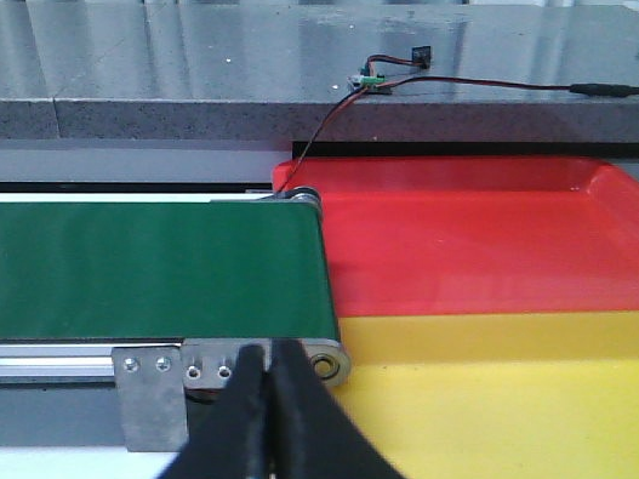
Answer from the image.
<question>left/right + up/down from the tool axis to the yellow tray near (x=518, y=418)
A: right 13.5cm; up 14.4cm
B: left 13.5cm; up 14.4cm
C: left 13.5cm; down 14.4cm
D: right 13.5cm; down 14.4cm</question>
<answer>D: right 13.5cm; down 14.4cm</answer>
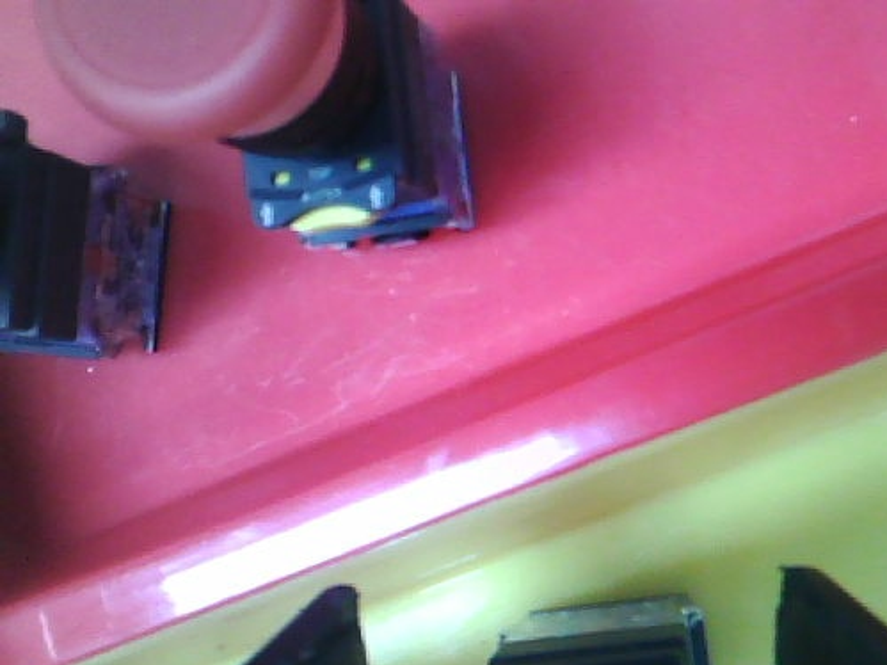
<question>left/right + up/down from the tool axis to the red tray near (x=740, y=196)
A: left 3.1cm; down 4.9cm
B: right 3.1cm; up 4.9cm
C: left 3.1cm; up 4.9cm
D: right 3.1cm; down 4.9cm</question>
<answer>B: right 3.1cm; up 4.9cm</answer>
